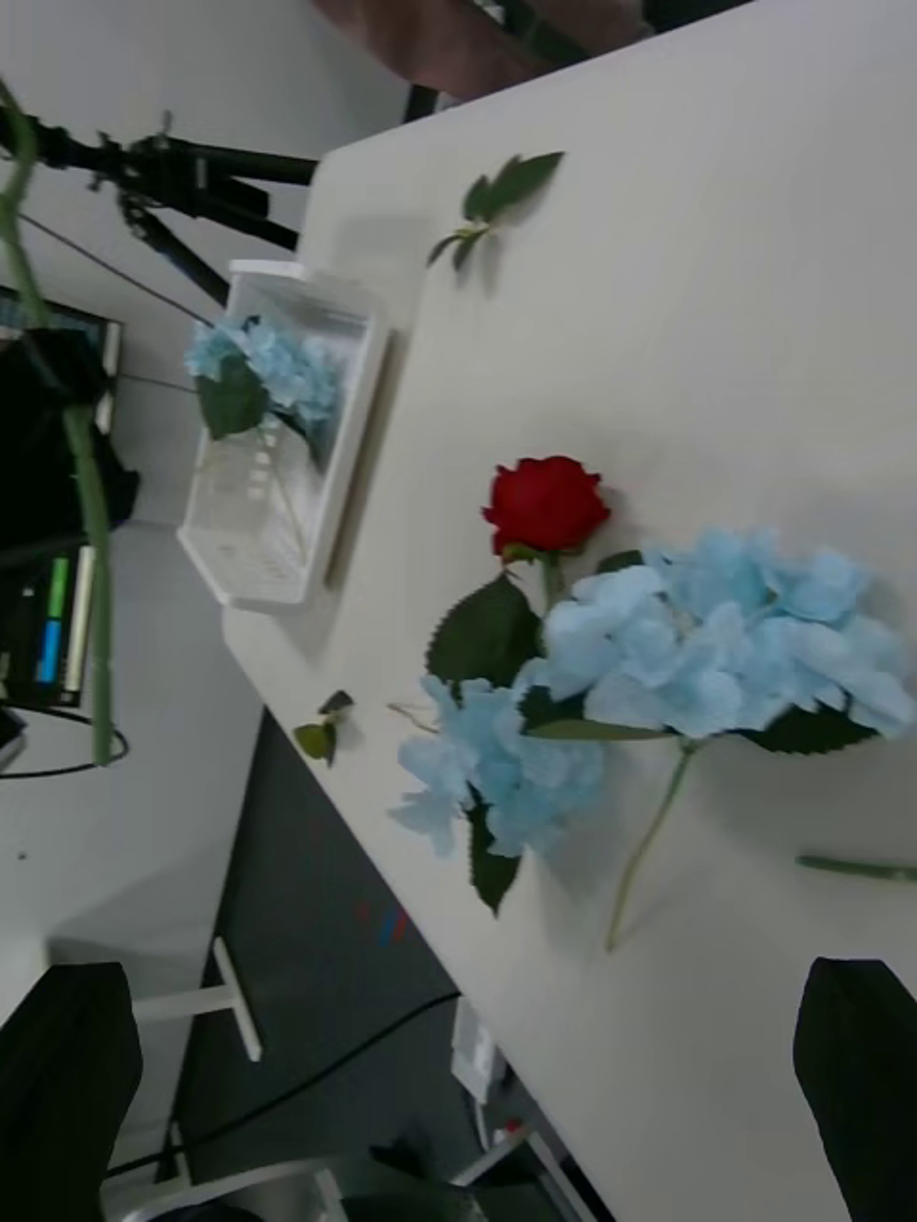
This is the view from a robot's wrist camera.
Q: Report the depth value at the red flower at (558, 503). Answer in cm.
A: about 48.7 cm
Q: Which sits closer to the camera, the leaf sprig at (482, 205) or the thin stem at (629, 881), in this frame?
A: the thin stem
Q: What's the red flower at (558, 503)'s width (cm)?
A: about 7.6 cm
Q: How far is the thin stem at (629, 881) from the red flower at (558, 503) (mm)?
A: about 246 mm
